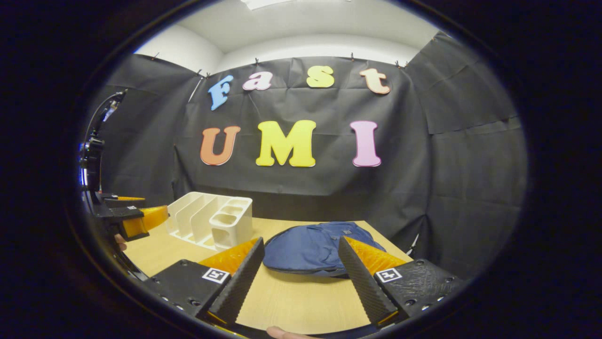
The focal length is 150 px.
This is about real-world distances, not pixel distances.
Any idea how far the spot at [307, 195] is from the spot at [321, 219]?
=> Approx. 18.8 cm.
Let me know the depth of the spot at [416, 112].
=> Approx. 70.7 cm.
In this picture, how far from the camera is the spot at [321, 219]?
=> Approx. 84.0 cm.
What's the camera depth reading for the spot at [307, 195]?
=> Approx. 82.5 cm.
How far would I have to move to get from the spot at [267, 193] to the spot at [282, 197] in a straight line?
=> Approx. 9.1 cm.
